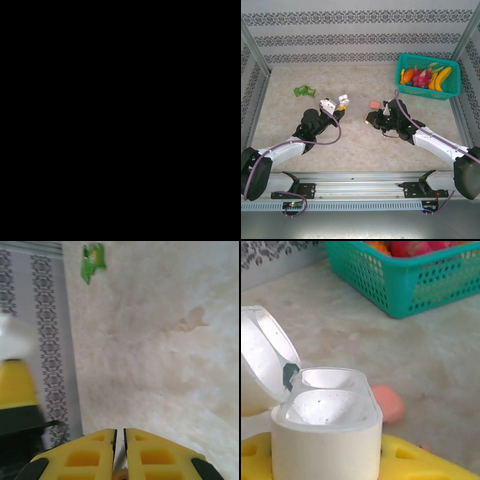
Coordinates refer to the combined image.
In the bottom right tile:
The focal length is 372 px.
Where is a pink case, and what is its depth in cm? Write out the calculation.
Location: (388, 404)
Opposite edges: (383, 385), (397, 420)
Span in pixels = √((397 − 383)² + (420 − 385)²) = 38 px
Physical span ≈ 3.7 cm
Depth = focal length × physical span ÷ span in pixels = 372 × 3.7 ÷ 38 = 36.2 cm
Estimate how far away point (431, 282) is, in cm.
48.1
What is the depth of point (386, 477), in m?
0.069
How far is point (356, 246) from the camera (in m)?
0.475
